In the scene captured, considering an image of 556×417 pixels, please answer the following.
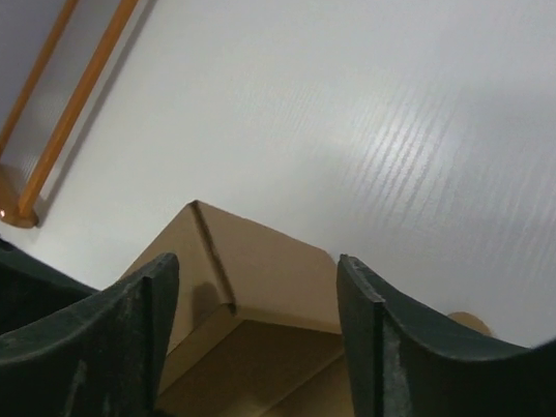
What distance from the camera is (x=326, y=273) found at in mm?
217

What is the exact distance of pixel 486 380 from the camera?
4.8 cm

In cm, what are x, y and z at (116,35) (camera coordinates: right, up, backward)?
(-16.4, 17.5, -45.1)

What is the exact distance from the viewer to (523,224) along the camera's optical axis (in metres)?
0.184

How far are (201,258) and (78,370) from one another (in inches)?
3.44

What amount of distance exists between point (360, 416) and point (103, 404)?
65 mm

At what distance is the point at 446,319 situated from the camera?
8.9 centimetres

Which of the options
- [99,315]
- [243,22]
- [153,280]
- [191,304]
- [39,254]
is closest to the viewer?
[99,315]

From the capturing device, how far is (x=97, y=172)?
16.81 inches

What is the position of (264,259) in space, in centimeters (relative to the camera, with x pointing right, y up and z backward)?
(-0.6, -2.1, -18.5)

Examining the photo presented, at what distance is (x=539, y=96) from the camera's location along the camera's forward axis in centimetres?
19.5

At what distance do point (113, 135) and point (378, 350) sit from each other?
39.4 centimetres

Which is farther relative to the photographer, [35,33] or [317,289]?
[35,33]

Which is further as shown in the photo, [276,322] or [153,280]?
[276,322]

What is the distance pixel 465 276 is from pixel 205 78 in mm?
255

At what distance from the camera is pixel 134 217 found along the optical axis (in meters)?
0.366

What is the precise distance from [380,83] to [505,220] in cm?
10.5

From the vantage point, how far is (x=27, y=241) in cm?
48.3

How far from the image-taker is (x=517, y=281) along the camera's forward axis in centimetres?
18.0

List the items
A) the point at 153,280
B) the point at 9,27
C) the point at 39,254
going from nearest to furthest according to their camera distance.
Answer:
1. the point at 153,280
2. the point at 39,254
3. the point at 9,27

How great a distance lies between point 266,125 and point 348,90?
0.061 metres

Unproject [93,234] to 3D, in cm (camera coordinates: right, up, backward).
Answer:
(-16.4, -2.3, -39.8)

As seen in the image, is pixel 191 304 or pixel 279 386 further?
pixel 279 386
